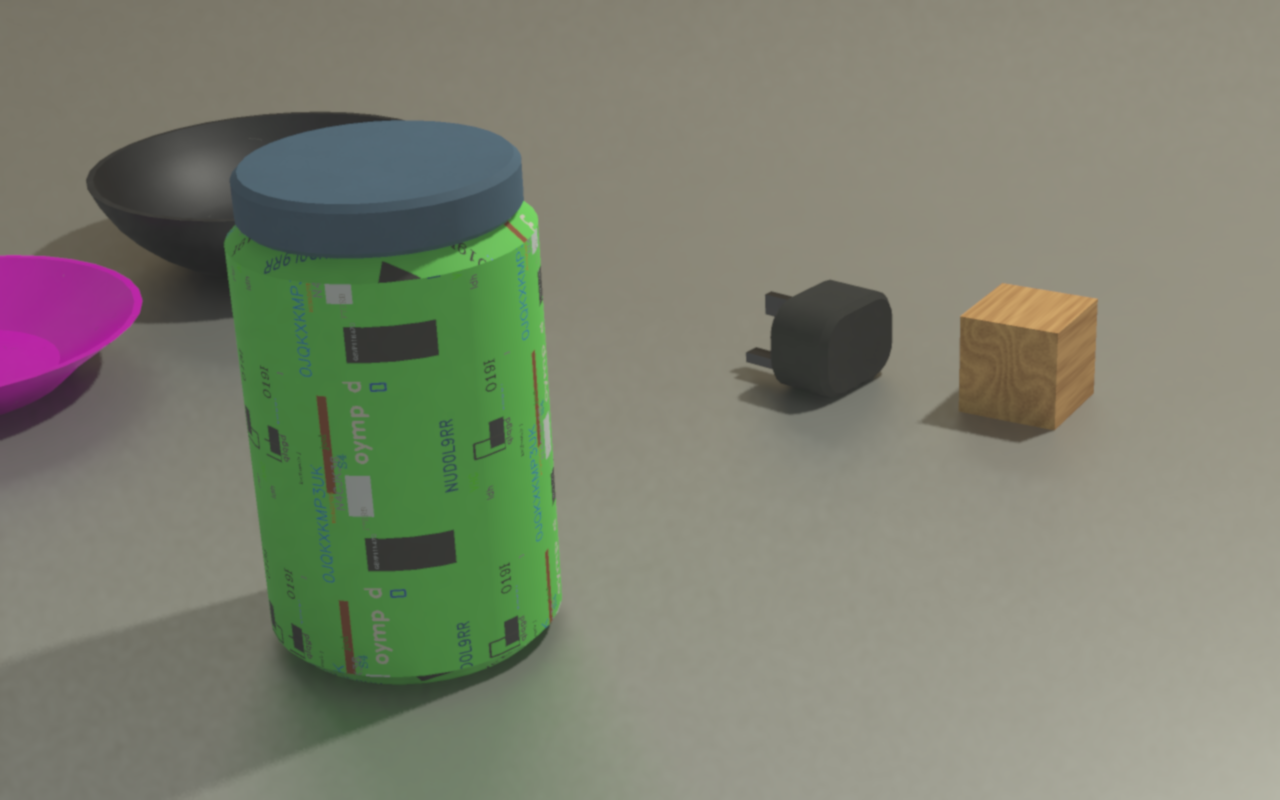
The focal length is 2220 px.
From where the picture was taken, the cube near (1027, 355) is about 762mm away.
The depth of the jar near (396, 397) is 587mm.
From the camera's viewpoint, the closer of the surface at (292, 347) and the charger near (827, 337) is the surface at (292, 347).
